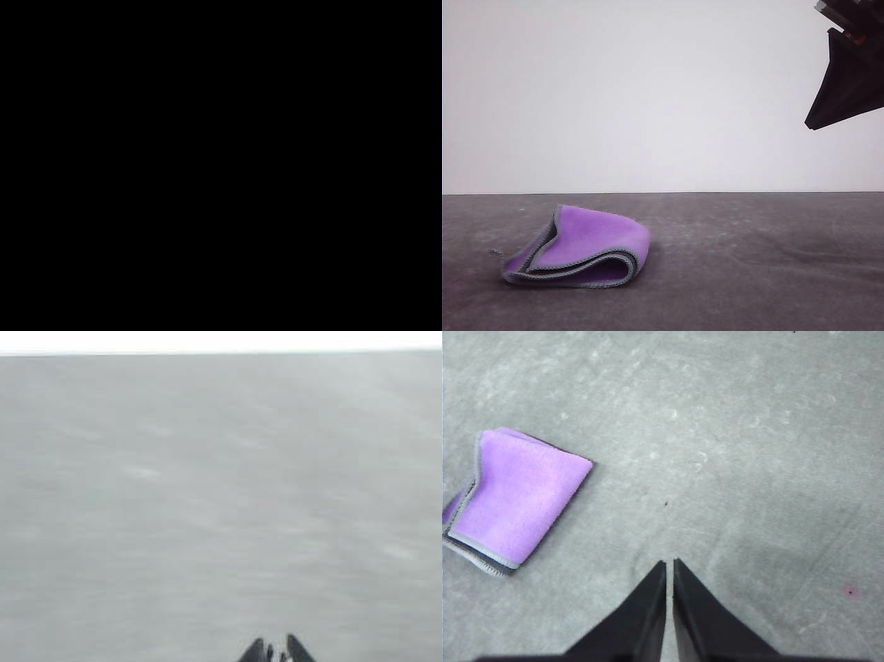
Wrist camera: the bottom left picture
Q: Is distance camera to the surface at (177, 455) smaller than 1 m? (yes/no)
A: Yes.
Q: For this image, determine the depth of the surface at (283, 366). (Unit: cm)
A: 69.6 cm.
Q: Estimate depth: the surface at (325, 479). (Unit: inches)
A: 18.9 in.
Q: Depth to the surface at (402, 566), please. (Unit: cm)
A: 38.4 cm.
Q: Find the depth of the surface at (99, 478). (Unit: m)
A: 0.474 m.
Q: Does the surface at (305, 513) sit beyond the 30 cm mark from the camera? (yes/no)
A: Yes.
